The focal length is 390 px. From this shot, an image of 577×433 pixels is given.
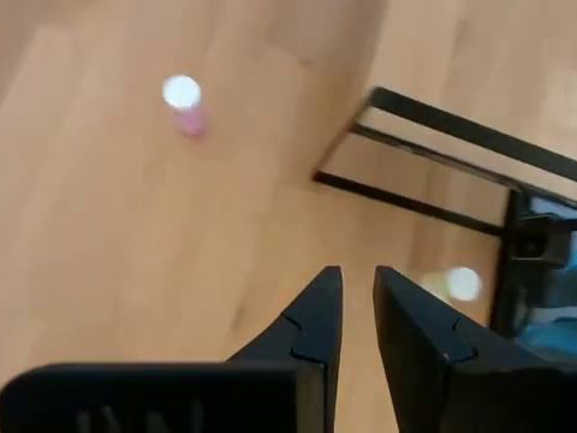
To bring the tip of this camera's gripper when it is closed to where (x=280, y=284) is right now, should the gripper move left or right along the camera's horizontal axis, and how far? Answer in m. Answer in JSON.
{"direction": "left", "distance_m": 0.025}

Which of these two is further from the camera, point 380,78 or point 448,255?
point 448,255

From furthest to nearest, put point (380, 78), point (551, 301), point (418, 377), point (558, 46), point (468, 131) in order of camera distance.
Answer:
point (551, 301)
point (558, 46)
point (380, 78)
point (468, 131)
point (418, 377)

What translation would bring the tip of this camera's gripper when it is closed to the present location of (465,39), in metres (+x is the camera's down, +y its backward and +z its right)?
(-0.136, -0.137, 0.097)

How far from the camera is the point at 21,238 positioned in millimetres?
325

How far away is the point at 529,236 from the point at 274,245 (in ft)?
0.79

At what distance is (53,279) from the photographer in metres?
0.32

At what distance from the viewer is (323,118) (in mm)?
379

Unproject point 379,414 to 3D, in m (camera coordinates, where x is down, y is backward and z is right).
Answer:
(0.176, -0.337, 0.081)

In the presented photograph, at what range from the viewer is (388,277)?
0.10 metres

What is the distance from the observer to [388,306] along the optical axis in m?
0.08

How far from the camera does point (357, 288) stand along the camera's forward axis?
35.4cm

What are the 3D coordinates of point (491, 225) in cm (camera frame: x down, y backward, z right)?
(0.9, -38.3, 20.8)

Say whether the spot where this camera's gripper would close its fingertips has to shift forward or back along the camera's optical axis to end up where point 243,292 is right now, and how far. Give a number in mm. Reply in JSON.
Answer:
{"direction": "forward", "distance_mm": 232}

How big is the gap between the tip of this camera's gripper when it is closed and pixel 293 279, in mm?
243

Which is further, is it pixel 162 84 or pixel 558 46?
pixel 162 84

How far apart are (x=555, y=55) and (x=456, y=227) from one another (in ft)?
0.58

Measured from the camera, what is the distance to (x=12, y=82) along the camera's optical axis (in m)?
0.35

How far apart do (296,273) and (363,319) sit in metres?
0.07

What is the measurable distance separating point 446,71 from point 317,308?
21.7 cm

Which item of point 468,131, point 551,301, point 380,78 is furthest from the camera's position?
point 551,301

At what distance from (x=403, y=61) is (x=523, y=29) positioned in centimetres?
9.7

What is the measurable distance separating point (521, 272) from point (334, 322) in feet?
1.21

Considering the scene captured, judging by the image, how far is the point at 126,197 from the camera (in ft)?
1.12

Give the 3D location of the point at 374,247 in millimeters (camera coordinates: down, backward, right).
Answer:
(29, -363, 82)

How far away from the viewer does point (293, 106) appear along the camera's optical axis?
0.38 metres

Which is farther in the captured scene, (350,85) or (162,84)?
(350,85)
